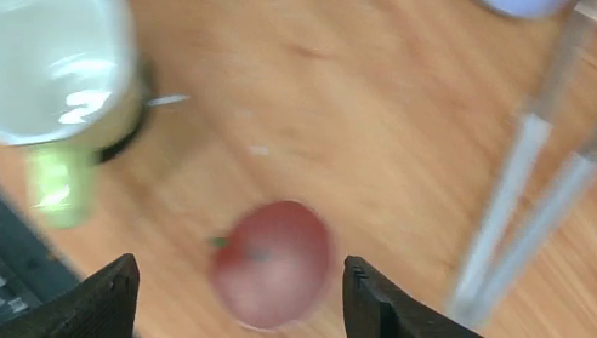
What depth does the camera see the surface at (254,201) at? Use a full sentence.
Measured from the camera, the surface at (254,201) is 33.8 cm away.

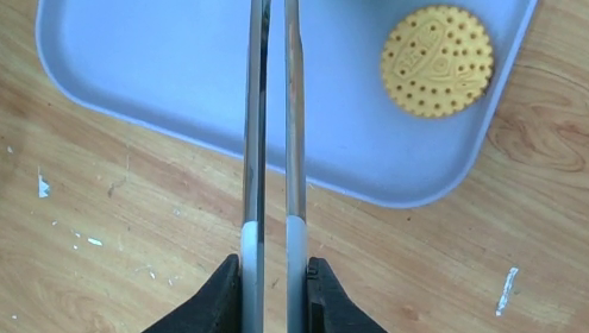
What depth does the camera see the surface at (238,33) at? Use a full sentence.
Measured from the camera, the surface at (238,33) is 25.0 cm away.

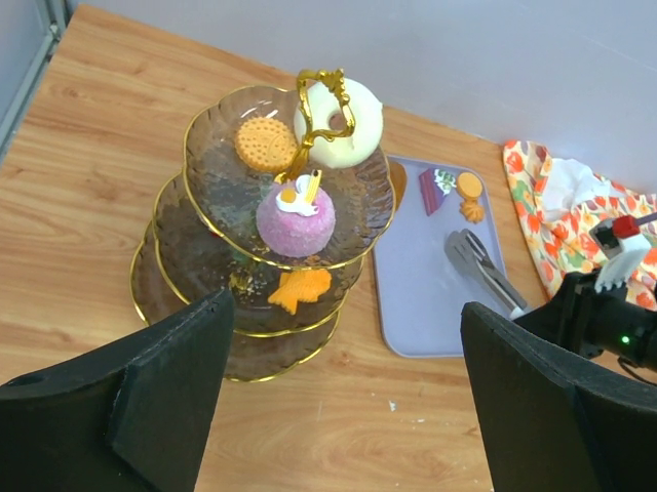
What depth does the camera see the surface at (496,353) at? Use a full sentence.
Measured from the camera, the surface at (496,353) is 11.0 cm away.

